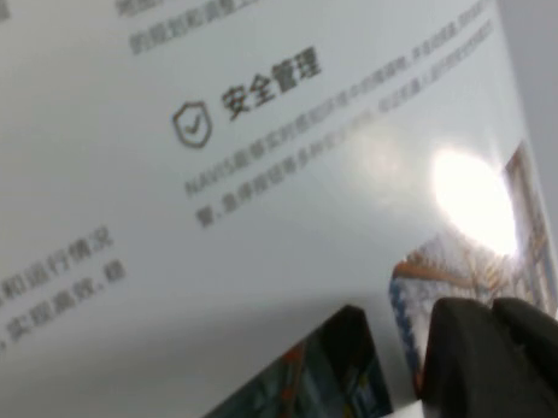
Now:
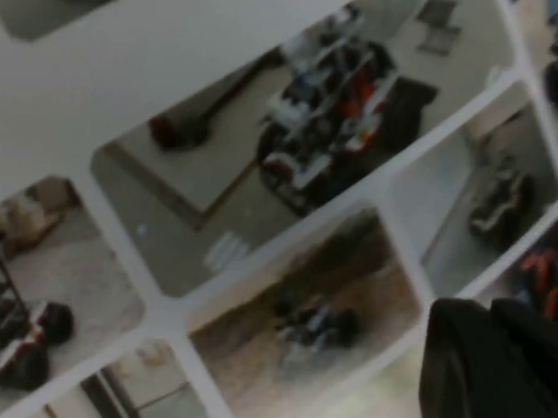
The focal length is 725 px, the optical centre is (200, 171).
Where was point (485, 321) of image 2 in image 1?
on the gripper
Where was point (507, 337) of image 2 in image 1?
on the gripper
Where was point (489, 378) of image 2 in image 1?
on the gripper
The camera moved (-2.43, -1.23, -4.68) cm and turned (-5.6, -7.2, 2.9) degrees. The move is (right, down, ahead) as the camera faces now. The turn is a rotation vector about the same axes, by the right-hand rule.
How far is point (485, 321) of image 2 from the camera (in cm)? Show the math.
Same point in image 1: it moves with the camera, so can't triangulate
Depth ≈ 10.2 cm
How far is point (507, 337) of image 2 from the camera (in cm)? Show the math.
Same point in image 1: it moves with the camera, so can't triangulate
Depth ≈ 9.6 cm
